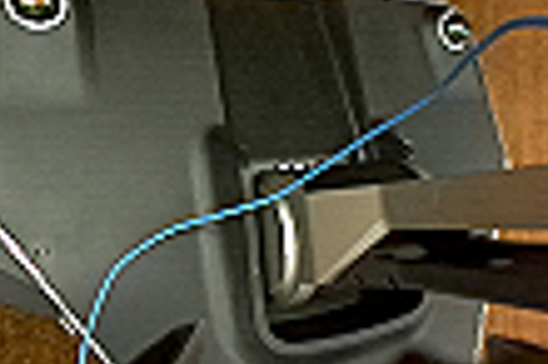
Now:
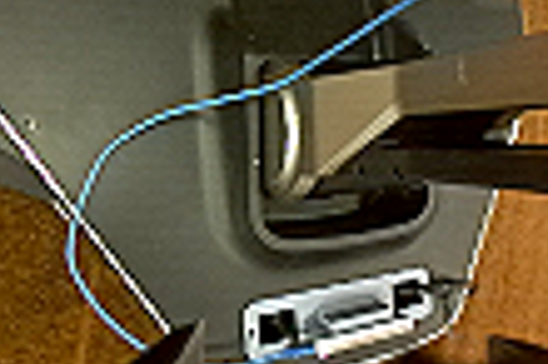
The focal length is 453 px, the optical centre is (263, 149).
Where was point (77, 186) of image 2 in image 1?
[87, 307]
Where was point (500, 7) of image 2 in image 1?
[470, 96]
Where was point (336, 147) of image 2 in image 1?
[333, 258]
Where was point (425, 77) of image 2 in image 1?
[407, 197]
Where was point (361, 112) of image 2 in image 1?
[352, 226]
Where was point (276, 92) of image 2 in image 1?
[270, 206]
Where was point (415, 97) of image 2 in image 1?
[400, 214]
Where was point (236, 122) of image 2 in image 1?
[237, 233]
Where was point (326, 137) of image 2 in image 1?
[323, 249]
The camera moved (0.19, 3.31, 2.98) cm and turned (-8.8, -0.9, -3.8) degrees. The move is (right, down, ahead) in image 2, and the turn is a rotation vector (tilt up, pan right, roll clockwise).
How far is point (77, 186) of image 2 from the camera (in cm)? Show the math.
In image 1: (87, 307)
Lens distortion: small
Corrected for the turn = (87, 307) rotated by (8.8, 0.9, 3.8) degrees = (94, 221)
Shift in y = 221 - 186 = 35 px
Pixels from centre = 221 - 149 = 72 px
Depth = (focal length · move down - pixels from centre · move ahead) / shift = (453 · 3.31 - 72 · 2.98) / 35 = (1499.43 - 214.56) / 35 = 1284.87 / 35 = 36.7 cm
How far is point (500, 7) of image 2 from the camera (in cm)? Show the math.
In image 1: (470, 96)
Lens distortion: small
Corrected for the turn = (470, 96) rotated by (8.8, 0.9, 3.8) degrees = (490, 38)
Shift in y = 38 - 7 = 31 px
Pixels from centre = 38 - 149 = -111 px
Depth = (focal length · move down - pixels from centre · move ahead) / shift = (453 · 3.31 - (-111) · 2.98) / 31 = (1499.43 - (-330.78)) / 31 = 1830.21 / 31 = 59.0 cm
